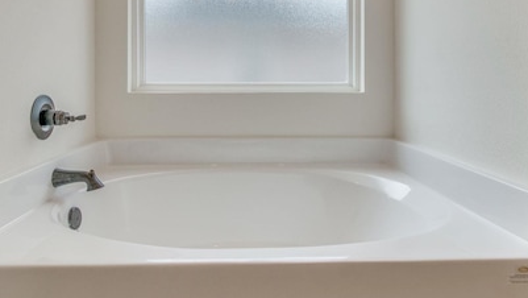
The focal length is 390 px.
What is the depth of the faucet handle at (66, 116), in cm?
123.3
